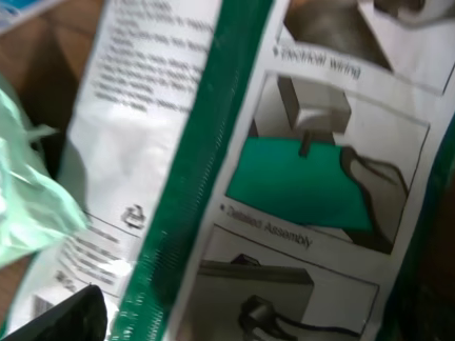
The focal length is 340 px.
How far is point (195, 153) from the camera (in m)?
0.111
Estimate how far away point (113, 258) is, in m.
0.118
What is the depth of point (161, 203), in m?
0.114
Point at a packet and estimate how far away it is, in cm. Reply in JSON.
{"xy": [260, 191], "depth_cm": 9.9}
